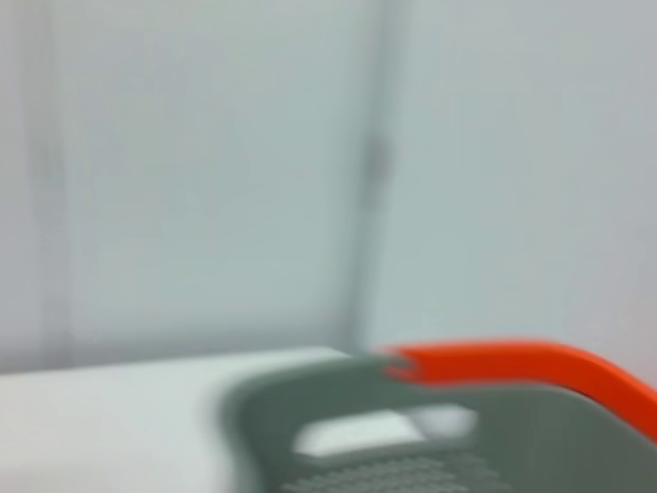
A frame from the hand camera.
Give me the range from the camera to point [436, 194]. Measure in cm. I'd say 77.2 cm.
Point [495, 199] — depth, in cm? Somewhere near 79.1 cm.
Which of these is closer to the viewer: point [376, 400] or point [627, 270]? Point [376, 400] is the nearer one.
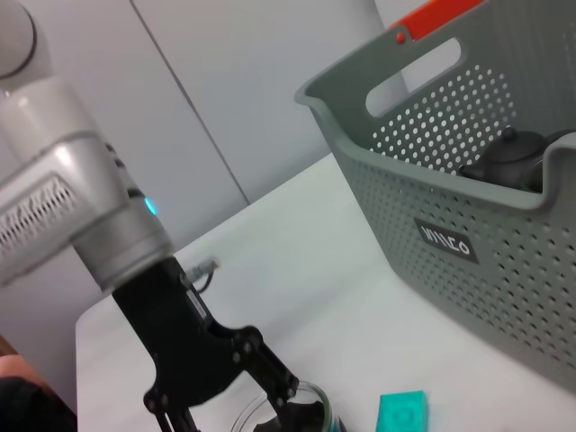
Give me the range from the camera to point [386, 247]. Measure in cm. I'd say 47.2 cm.
Point [105, 267] — depth, in cm? Somewhere near 33.4 cm.
Which of these is closer to the viewer: point [502, 149] or point [72, 153]? Point [72, 153] is the nearer one.
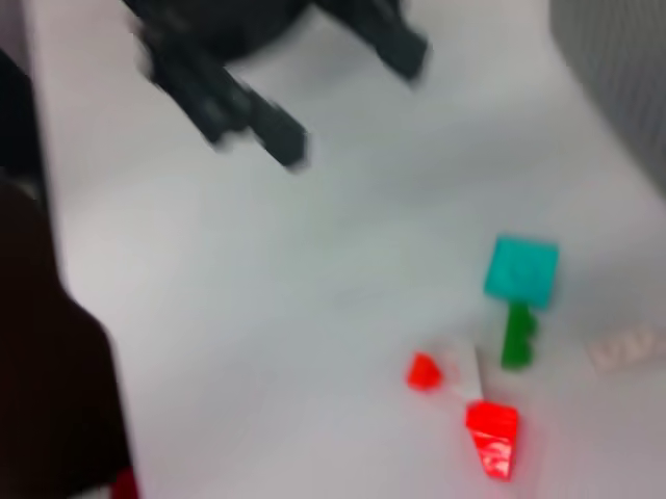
Give me the range from the camera to point [439, 449]. Measure in cm. I'd say 29.4 cm.
Point [42, 122] — depth, in cm? Somewhere near 45.2 cm.
Which of these is closer to the viewer: point [638, 267] or point [270, 231]? Point [638, 267] is the nearer one.
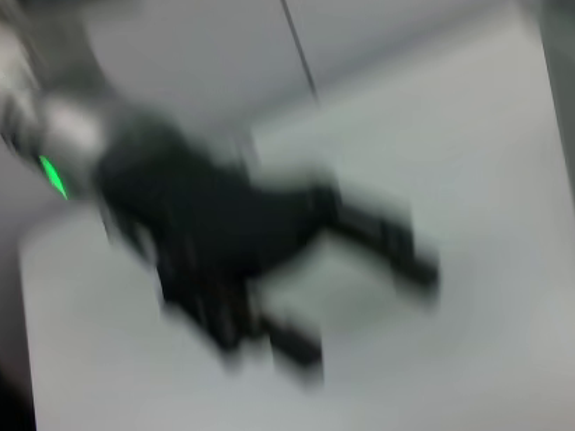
Give me the range from the camera to point [532, 167]. Measure in cm. I'd say 58.1 cm.
Point [378, 100] — depth, in cm? Somewhere near 71.9 cm.
Which of these is closer to the viewer: point [116, 179] or point [550, 311]? Point [116, 179] is the nearer one.
